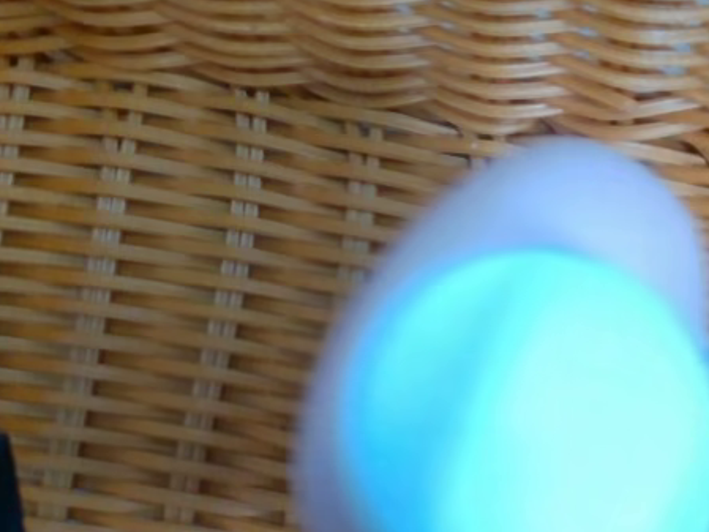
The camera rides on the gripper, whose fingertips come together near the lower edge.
To grab the basket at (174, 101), do I steer left or right?

left

how far forward along the gripper's axis is the basket relative to the finger tips
Write numbers in words.

nine centimetres

If I want the jaws centered on the basket vertically in the wrist view, how far up or down do I go? Write numbers in words.

three centimetres up

